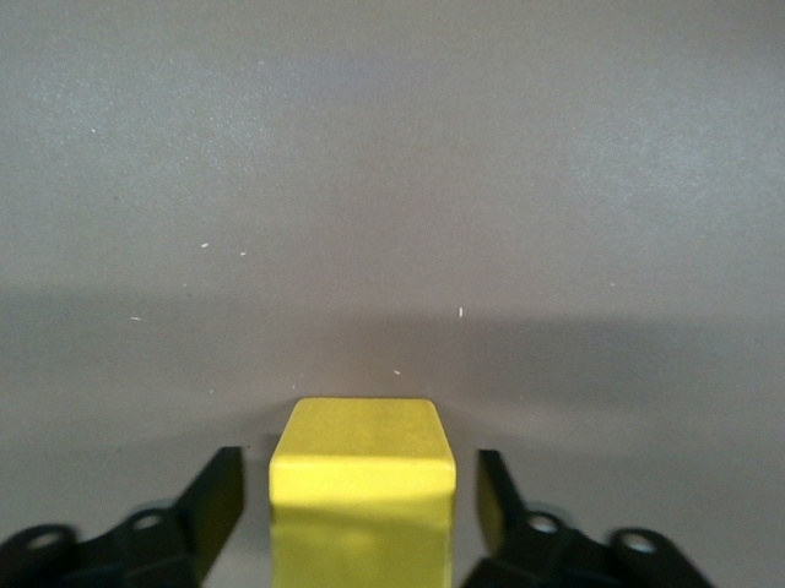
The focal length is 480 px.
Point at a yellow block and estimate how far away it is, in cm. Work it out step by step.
Location: (361, 466)
Edge pixels: (270, 493), (454, 493)
Size in pixels = 454 − 270 = 184 px
Physical size ≈ 4.7 cm
Depth = focal length × physical size / size in pixels = 480 × 4.7 / 184 = 12.3 cm
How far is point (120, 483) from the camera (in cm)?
17.0
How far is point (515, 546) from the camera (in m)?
0.101
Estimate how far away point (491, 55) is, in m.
0.157
